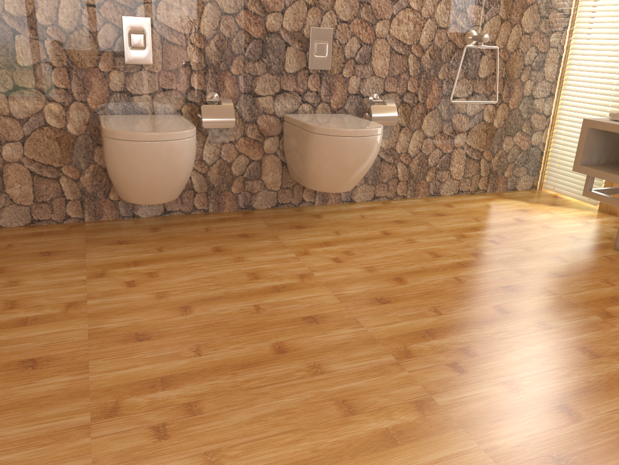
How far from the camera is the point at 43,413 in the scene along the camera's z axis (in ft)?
4.21

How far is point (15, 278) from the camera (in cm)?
197

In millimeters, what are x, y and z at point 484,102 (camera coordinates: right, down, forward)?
(995, -737, 3047)

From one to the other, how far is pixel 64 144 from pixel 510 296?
200cm

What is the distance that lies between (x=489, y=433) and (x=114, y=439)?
879 mm

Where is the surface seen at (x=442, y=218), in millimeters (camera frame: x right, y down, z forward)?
(716, -73, 2891)

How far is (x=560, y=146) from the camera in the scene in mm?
3435

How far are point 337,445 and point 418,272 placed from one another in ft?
3.55

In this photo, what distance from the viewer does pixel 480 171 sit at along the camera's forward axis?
3346 mm

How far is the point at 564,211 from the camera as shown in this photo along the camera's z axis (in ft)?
10.3

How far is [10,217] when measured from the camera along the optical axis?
2.42m

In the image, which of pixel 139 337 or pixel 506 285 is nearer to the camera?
pixel 139 337

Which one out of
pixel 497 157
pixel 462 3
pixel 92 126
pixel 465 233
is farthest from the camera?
pixel 497 157

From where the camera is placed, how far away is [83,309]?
1.77 m

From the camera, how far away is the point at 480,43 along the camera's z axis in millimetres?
3042

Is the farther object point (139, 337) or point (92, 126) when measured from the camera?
point (92, 126)

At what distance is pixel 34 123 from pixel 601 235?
277 cm

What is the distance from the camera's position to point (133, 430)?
1.24 metres

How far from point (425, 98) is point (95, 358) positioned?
7.41 feet

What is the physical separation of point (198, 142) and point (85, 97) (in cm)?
54

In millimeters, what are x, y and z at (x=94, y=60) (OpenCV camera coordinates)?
(-939, -751, 2342)

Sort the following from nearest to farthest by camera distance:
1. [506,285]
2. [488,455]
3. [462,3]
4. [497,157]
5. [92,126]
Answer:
[488,455], [506,285], [92,126], [462,3], [497,157]

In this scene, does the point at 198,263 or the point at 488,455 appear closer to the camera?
the point at 488,455
